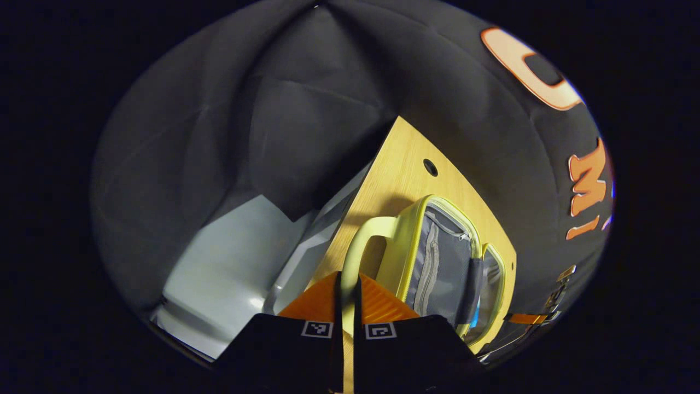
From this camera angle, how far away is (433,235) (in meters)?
0.262

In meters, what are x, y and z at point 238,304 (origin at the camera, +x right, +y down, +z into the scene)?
(-0.562, 0.599, 0.599)

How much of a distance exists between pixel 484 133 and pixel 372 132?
0.357m

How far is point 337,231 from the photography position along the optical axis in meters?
0.233

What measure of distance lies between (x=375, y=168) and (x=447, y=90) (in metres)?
0.338

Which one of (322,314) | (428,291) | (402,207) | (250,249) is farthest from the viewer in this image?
(250,249)

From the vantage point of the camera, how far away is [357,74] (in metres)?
0.352

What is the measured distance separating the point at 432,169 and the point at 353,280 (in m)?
0.424

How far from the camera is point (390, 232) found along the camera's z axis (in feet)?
0.688

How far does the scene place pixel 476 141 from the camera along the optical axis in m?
0.406

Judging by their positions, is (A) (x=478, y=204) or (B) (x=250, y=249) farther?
(B) (x=250, y=249)

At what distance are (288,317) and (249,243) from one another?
87.1cm

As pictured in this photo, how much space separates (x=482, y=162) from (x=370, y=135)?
0.397 meters

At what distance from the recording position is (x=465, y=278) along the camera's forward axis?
9.86 inches

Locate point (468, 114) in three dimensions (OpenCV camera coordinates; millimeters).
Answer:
(334, -272, 346)

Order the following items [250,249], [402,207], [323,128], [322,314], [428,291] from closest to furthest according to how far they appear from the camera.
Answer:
[322,314]
[428,291]
[402,207]
[323,128]
[250,249]

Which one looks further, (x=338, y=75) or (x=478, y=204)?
(x=478, y=204)

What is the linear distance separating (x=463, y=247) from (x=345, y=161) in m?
0.480

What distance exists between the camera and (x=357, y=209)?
10.49 inches

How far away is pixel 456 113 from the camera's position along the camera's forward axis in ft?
1.198

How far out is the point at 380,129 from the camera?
1.663ft

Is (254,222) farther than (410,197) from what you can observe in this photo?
Yes

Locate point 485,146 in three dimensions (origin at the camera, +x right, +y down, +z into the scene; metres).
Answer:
(0.426, -0.191, 0.401)
